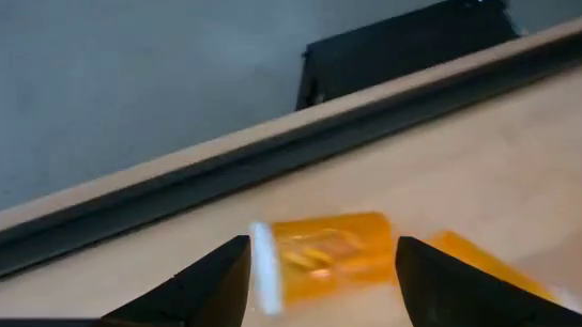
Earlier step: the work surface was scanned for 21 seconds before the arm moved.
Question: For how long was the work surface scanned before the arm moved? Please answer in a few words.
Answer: 21 seconds

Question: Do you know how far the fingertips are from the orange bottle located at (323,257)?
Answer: About 4.7 cm.

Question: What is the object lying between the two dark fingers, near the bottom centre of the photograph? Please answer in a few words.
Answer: An orange bottle with a white cap

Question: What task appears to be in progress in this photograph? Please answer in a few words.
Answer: Picking up an orange bottle

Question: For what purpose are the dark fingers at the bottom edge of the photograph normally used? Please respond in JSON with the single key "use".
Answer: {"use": "gripping and holding objects"}

